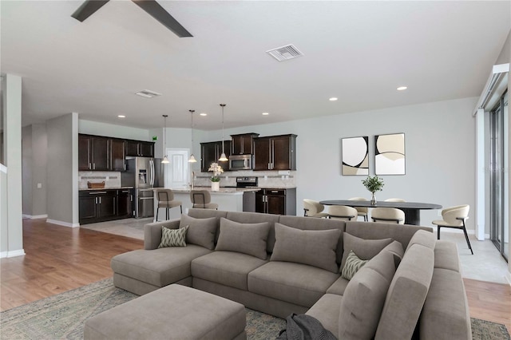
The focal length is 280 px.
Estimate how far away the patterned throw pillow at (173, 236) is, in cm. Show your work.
Edge pixels: (158, 247), (188, 226)
Physical span: about 43.5 cm
Span in pixels = sqrt((188 - 158)^2 + (247 - 226)^2) = 37 px
Distance from the camera = focal length * physical span / span in pixels = 280 * 43.5 / 37 = 329.2 cm
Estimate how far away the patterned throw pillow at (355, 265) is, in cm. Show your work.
Edge pixels: (358, 256), (343, 278)
Physical span: about 20.9 cm
Span in pixels = sqrt((358 - 343)^2 + (278 - 256)^2) = 27 px
Distance from the camera = focal length * physical span / span in pixels = 280 * 20.9 / 27 = 216.7 cm
